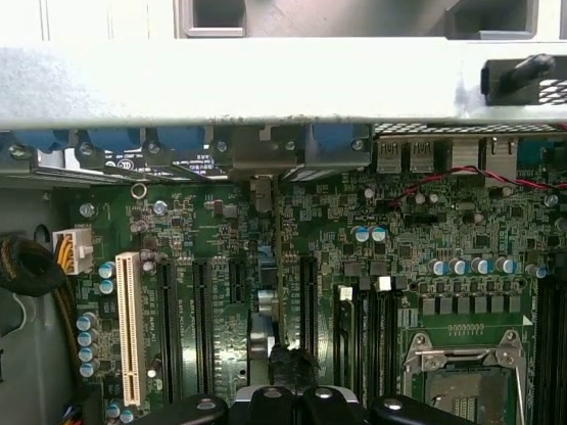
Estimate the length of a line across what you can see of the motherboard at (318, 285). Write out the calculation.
Physical size ≈ 28.1 cm
Opposite edges: (75, 278), (550, 293)
Apparent size = √((550 - 75)² + (293 - 278)²) = 475 px
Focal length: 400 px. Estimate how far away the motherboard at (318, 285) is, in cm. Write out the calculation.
Depth = focal length × physical size / apparent size = 400 × 28.1 / 475 = 23.7 cm
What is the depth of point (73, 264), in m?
0.207
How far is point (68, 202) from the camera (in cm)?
22.7
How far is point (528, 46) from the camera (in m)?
0.082
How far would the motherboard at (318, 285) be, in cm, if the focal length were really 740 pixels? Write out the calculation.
Depth = focal length × physical size / apparent size = 740 × 28.1 / 475 = 43.8 cm
